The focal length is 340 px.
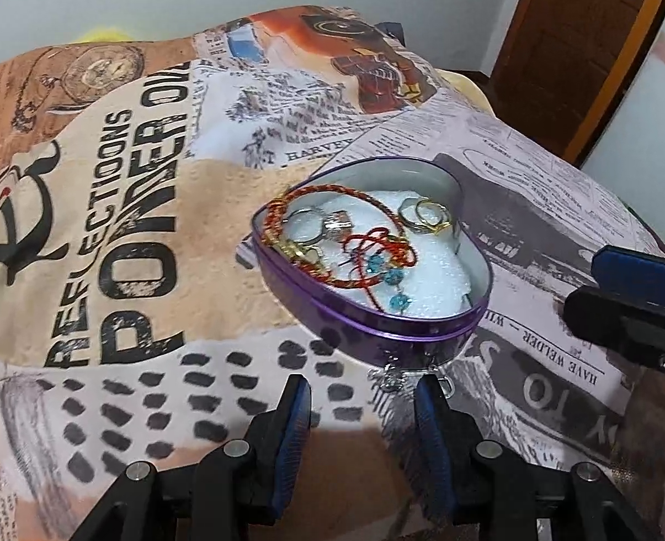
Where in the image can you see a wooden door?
(574,27)

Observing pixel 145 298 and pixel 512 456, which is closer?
pixel 512 456

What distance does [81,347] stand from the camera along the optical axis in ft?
0.381

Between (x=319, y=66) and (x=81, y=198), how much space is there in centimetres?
35.6

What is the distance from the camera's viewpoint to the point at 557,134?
4.816ft

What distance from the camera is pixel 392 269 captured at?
133 millimetres

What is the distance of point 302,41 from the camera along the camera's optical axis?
1.530 feet

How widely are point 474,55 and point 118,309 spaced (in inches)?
89.97

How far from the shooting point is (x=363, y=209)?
15.6 cm

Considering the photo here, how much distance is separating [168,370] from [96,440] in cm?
4.1

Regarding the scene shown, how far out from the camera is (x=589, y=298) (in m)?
0.081

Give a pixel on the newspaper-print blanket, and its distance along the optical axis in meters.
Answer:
(105, 276), 0.133 meters

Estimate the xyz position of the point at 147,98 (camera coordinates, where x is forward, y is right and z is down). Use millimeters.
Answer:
(223, -154, -143)

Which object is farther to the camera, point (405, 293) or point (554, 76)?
point (554, 76)

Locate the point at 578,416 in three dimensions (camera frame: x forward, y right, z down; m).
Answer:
(0.110, 0.107, 0.063)

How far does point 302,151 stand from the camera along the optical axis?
0.223 meters

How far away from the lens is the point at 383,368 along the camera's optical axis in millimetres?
130

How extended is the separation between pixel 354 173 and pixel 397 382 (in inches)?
3.96

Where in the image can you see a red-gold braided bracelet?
(309, 198)

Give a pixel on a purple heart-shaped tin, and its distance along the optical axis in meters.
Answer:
(392, 325), 0.112 meters

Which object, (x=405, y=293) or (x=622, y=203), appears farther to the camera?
(x=622, y=203)
